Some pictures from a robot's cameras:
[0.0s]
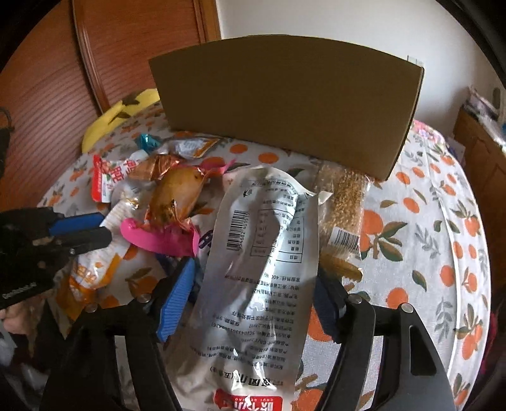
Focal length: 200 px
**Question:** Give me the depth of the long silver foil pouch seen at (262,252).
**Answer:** The distance from the camera to the long silver foil pouch seen at (262,252) is 9.5 cm.

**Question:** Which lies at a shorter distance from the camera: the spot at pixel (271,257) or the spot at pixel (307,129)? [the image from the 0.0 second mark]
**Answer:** Of the spot at pixel (271,257) and the spot at pixel (307,129), the one in front from the camera's view is the spot at pixel (271,257).

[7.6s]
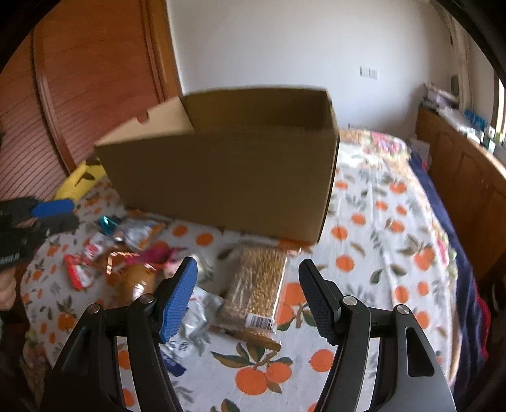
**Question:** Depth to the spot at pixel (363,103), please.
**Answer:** Measured from the camera, the spot at pixel (363,103) is 141.2 cm away.

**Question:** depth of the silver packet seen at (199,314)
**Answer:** The silver packet seen at (199,314) appears at a camera distance of 14.9 cm.

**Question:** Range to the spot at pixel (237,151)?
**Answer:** The spot at pixel (237,151) is at a depth of 14.5 cm.

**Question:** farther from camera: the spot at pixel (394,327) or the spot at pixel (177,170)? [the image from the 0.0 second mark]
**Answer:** Of the spot at pixel (394,327) and the spot at pixel (177,170), the more remote from the camera is the spot at pixel (177,170).

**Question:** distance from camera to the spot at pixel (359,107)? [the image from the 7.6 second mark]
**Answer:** The distance between the lens and the spot at pixel (359,107) is 145.9 cm.

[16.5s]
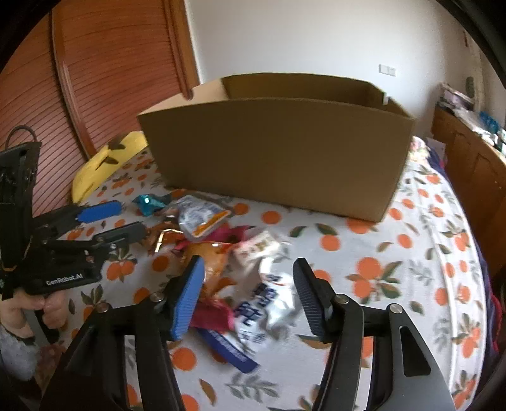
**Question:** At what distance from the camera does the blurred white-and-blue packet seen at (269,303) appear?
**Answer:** Along the camera's viewing axis, the blurred white-and-blue packet seen at (269,303) is 12.6 cm out.

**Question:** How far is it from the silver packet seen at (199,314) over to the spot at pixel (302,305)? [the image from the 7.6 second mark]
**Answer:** The estimated distance from the spot at pixel (302,305) to the silver packet seen at (199,314) is 9.1 cm.

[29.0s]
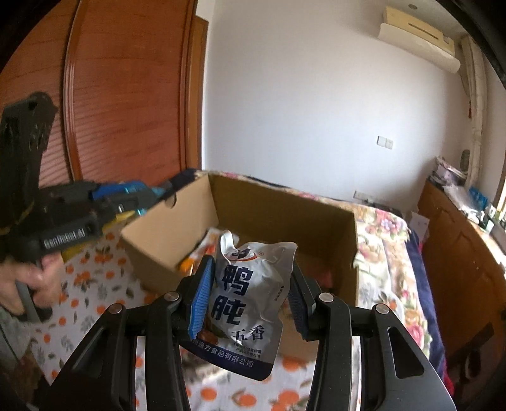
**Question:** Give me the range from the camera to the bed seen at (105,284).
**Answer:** From the lens, the bed seen at (105,284) is about 26.7 cm away.

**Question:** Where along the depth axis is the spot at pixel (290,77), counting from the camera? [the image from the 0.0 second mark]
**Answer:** Seen from the camera, the spot at pixel (290,77) lies at a depth of 13.5 cm.

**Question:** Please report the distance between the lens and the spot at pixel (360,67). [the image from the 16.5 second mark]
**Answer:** The spot at pixel (360,67) has a depth from the camera of 118.4 cm.

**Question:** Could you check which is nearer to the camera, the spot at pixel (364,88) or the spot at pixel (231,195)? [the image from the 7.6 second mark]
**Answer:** When the spot at pixel (364,88) and the spot at pixel (231,195) are compared by distance to the camera, the closer is the spot at pixel (231,195).

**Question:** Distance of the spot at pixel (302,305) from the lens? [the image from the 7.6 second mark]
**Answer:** Seen from the camera, the spot at pixel (302,305) lies at a depth of 15.2 cm.

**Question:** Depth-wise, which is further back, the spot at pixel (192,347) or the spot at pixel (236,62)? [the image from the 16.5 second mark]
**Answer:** Of the two, the spot at pixel (192,347) and the spot at pixel (236,62), the farther is the spot at pixel (236,62).

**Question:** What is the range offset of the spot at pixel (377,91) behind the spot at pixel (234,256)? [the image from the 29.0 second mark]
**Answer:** The spot at pixel (377,91) sits deeper in the scene than the spot at pixel (234,256), by 111.4 cm.

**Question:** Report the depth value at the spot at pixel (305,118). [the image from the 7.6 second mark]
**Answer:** The scene depth at the spot at pixel (305,118) is 31.1 cm.

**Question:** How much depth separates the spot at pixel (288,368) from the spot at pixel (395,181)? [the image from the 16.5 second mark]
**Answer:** The difference in camera distance, the spot at pixel (395,181) minus the spot at pixel (288,368), is 3.8 cm.

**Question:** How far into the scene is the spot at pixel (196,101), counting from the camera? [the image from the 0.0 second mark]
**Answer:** In camera coordinates, the spot at pixel (196,101) has a depth of 20.5 cm.

